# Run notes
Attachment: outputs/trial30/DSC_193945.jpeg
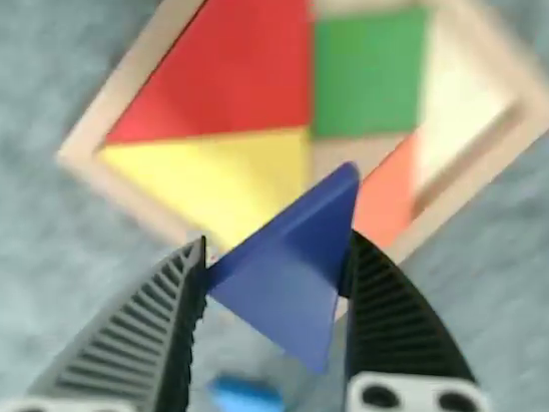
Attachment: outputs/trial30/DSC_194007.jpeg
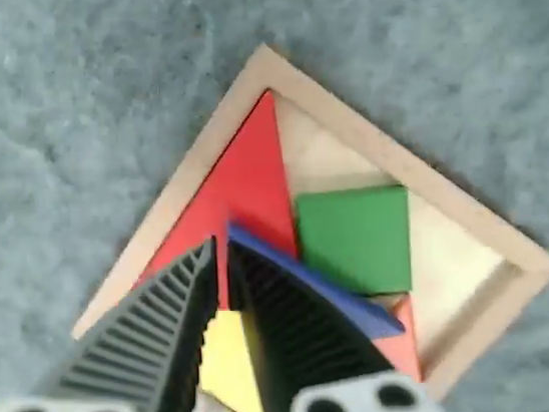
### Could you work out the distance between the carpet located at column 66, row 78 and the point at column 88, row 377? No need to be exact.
11 centimeters

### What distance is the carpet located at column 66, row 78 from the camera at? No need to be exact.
15 centimeters

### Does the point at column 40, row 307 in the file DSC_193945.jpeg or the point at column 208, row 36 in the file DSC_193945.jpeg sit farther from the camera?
The point at column 40, row 307 in the file DSC_193945.jpeg

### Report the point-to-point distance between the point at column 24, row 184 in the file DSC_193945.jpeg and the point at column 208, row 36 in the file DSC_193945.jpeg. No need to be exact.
9 centimeters

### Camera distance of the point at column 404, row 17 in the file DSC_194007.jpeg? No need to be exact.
14 centimeters

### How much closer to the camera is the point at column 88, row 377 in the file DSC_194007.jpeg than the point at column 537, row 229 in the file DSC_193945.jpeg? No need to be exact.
10 centimeters

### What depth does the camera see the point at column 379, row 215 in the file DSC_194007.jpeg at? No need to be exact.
15 centimeters

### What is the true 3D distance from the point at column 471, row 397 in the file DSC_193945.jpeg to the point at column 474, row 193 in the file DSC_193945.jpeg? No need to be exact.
10 centimeters

